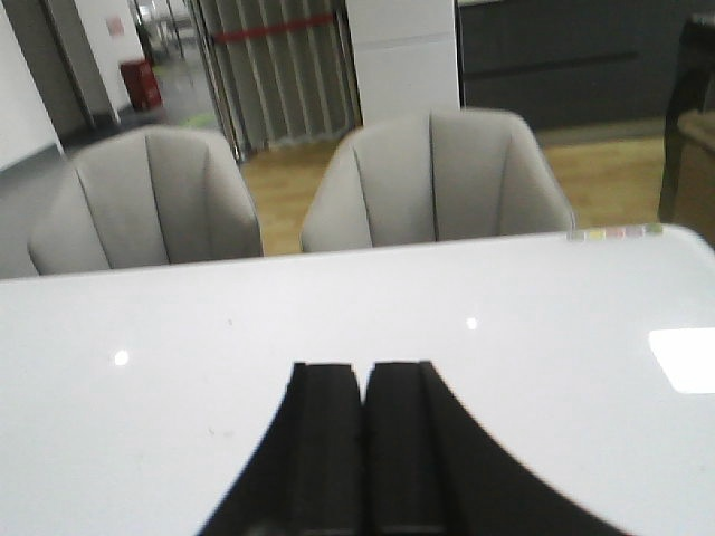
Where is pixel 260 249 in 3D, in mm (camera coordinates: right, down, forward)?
(-192, -11, 1134)

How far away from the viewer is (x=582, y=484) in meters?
0.484

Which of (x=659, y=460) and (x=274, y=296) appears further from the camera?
(x=274, y=296)

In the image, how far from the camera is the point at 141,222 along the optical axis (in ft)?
4.034

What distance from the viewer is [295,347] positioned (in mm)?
710

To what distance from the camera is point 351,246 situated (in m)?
1.031

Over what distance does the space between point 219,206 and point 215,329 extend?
17.05 inches

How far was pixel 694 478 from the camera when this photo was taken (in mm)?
474

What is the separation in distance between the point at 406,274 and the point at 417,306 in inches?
3.60

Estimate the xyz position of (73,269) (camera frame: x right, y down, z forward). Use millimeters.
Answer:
(-593, 31, 1170)

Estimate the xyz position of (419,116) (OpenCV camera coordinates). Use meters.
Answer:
(0.124, -0.262, 1.045)

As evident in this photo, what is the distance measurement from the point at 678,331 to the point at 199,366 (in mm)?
576

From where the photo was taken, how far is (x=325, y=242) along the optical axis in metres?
1.007

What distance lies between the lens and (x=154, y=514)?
0.518 metres

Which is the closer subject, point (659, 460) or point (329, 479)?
point (329, 479)

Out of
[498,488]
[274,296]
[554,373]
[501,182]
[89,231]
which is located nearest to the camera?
[498,488]

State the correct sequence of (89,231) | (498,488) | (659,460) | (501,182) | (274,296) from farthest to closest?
(89,231) → (501,182) → (274,296) → (659,460) → (498,488)

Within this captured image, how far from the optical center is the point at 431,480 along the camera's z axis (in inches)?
3.41

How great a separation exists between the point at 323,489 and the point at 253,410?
0.568 metres

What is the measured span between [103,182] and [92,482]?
0.788 meters

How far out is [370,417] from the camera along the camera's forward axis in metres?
0.102

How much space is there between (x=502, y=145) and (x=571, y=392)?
53.4 cm
